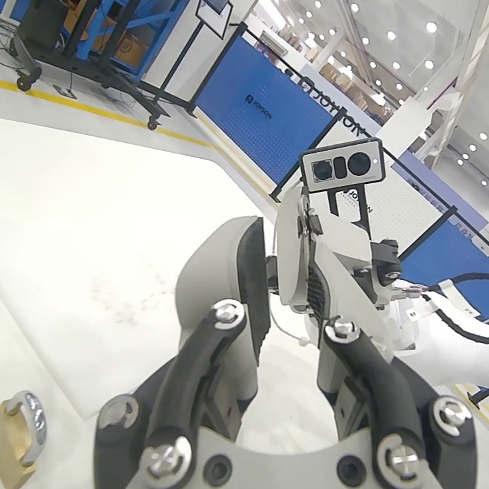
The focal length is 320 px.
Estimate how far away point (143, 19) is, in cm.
252.5
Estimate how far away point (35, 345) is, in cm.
23.8
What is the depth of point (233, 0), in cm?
302.9
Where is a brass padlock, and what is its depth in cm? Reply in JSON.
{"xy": [18, 423], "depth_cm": 17.4}
